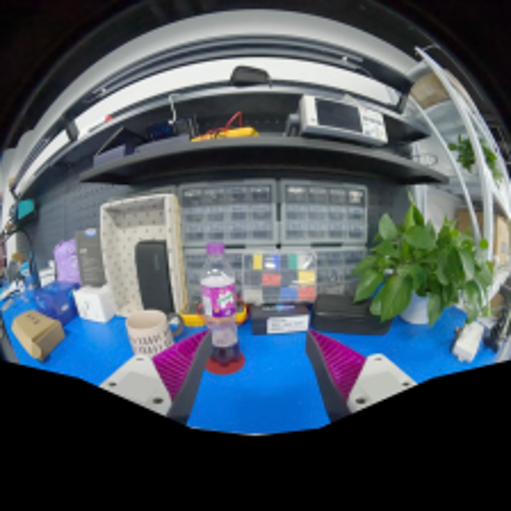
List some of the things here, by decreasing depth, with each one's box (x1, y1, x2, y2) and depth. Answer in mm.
- beige storage bin: [100, 194, 187, 317]; 519 mm
- black rectangular box: [75, 228, 107, 287]; 489 mm
- black case: [135, 242, 176, 315]; 463 mm
- small black box: [251, 303, 310, 335]; 450 mm
- black case: [313, 294, 392, 335]; 425 mm
- white mug: [125, 310, 185, 358]; 314 mm
- plastic bottle: [201, 242, 240, 365]; 306 mm

